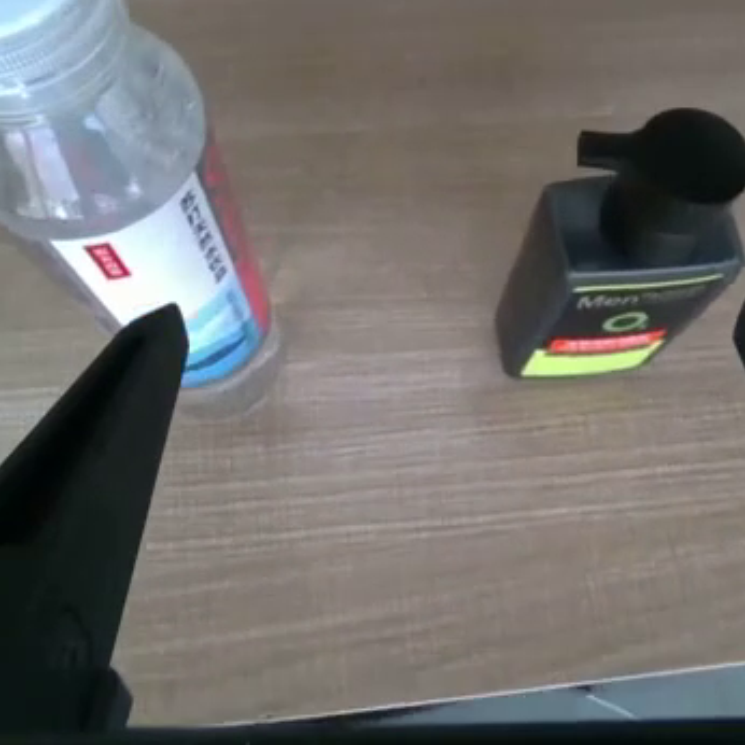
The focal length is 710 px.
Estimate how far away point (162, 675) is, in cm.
27.4
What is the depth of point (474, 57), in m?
0.40
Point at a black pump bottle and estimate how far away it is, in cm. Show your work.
Position in the image: (623, 278)
Endpoints: (535, 214), (723, 289)
Size in the image = √((723 − 535)² + (289 − 214)²) = 202 px
Real size ≈ 7.2 cm
Distance from the camera = focal length × real size ÷ size in the image = 710 × 7.2 ÷ 202 = 25.3 cm
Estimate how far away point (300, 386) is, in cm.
32.1
